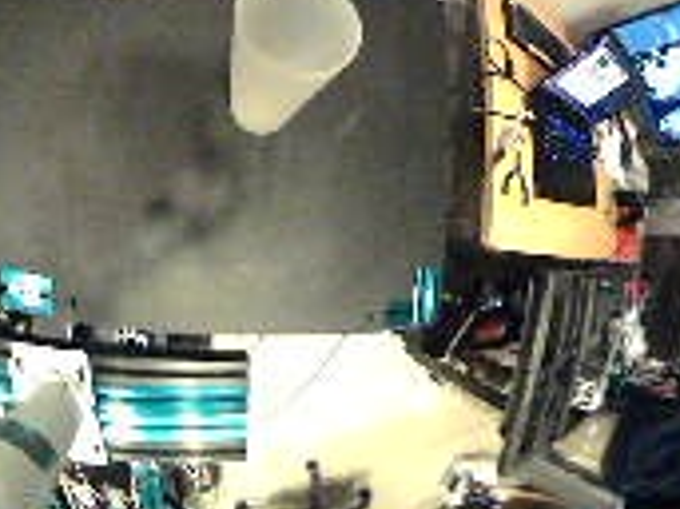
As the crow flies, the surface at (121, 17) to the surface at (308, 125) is two hundred eighty-nine millimetres.
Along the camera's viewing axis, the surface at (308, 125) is three hundred fifty-four millimetres out.
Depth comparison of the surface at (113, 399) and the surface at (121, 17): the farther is the surface at (113, 399).
